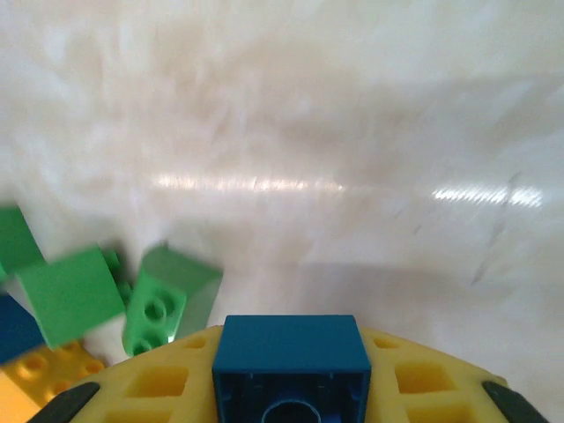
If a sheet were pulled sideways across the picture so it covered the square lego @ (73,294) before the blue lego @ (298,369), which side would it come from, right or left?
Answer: left
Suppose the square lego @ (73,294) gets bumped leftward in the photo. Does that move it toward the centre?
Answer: no
